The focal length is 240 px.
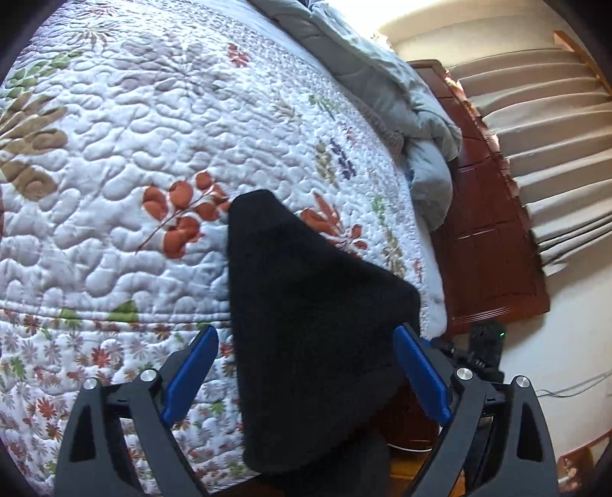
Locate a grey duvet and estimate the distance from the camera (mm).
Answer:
(421, 126), 725 mm

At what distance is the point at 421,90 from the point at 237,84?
0.967 meters

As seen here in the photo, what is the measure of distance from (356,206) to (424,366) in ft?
1.128

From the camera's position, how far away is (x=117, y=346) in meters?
0.102

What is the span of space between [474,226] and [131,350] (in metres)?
1.257

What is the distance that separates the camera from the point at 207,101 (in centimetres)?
19.6

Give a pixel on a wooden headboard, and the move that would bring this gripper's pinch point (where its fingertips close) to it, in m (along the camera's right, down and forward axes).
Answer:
(493,237), offset (0.922, -0.149, 0.741)

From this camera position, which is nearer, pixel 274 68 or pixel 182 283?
pixel 182 283

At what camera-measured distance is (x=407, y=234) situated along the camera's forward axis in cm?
63.0

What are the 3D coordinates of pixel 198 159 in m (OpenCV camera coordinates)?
(-0.094, -0.089, 0.177)

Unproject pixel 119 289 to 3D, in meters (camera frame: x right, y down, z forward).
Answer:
(-0.116, 0.018, 0.112)

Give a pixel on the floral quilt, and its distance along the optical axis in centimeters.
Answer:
(115,191), 11.6 centimeters

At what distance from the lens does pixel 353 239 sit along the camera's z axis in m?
0.348

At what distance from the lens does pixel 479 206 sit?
91.8 cm

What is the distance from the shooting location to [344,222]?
1.112 feet

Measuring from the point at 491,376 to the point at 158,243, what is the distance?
1.442 ft

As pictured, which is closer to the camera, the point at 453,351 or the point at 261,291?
the point at 261,291

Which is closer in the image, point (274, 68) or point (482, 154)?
point (274, 68)

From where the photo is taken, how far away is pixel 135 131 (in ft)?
0.431

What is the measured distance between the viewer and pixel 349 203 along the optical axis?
37.3cm
